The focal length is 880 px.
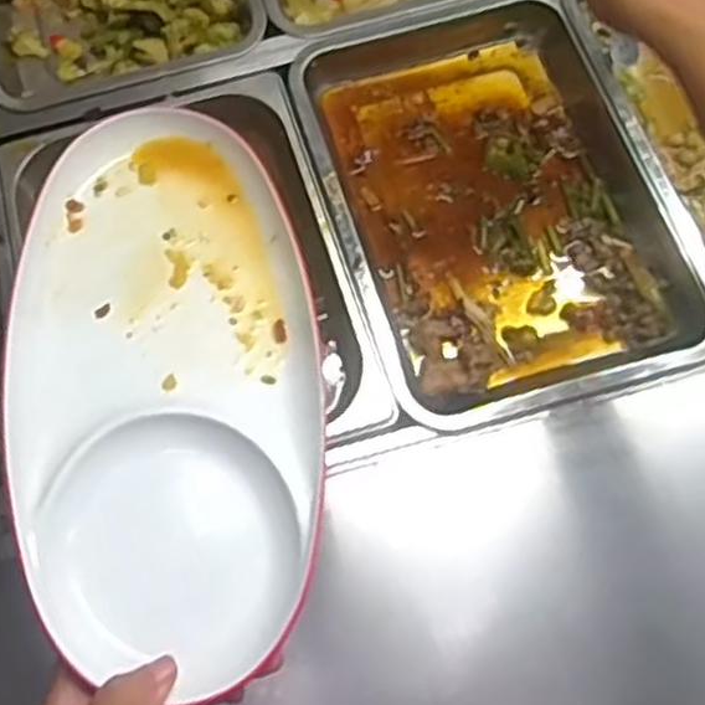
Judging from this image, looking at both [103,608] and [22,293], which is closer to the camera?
[103,608]

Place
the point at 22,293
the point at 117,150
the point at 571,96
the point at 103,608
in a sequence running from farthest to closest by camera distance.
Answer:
the point at 571,96 > the point at 117,150 > the point at 22,293 > the point at 103,608

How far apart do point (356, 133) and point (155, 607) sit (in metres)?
0.465

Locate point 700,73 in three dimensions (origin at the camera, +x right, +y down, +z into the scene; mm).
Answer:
(190, -155, 497)

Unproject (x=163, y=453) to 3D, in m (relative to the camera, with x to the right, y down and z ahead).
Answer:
(-0.106, 0.054, 0.500)

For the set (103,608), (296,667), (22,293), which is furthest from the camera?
(296,667)

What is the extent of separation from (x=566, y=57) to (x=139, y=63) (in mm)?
390

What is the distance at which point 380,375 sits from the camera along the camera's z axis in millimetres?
693

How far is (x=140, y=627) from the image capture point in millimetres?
462

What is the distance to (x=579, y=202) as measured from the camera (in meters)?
0.783

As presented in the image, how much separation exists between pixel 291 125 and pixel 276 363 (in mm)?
286

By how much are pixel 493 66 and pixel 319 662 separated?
76.7cm

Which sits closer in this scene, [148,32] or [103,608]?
[103,608]

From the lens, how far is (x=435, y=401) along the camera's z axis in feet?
2.357

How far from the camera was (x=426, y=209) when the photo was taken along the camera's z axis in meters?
0.776

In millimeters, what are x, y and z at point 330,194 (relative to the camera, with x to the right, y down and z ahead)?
(-19, -132, 729)

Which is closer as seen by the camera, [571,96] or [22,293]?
[22,293]

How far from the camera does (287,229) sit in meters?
0.550

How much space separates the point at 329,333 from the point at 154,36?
320 millimetres

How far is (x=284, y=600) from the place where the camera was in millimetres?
478

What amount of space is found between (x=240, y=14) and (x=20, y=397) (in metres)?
0.465

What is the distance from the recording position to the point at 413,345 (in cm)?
74.1

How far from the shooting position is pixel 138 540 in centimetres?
48.0
